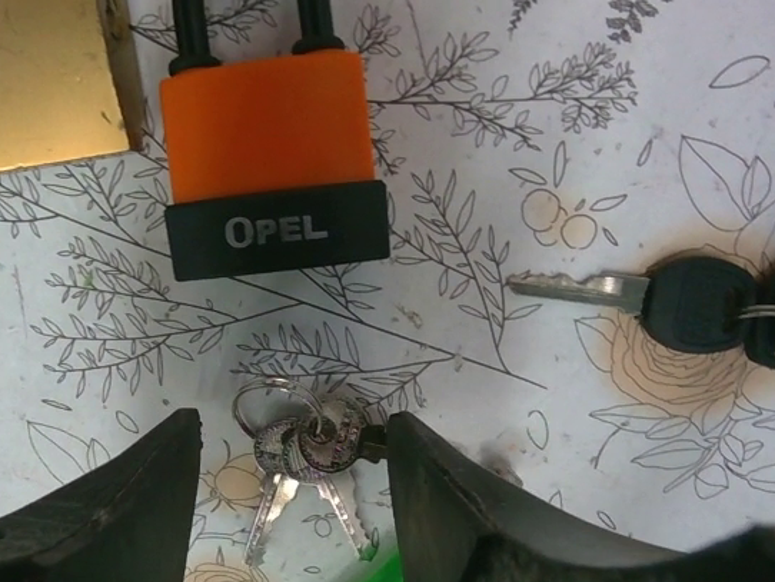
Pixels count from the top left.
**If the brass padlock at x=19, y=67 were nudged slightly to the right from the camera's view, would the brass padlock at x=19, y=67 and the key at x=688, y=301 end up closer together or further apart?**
closer together

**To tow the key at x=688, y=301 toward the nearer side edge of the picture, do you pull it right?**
yes

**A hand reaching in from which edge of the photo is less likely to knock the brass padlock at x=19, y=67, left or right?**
right

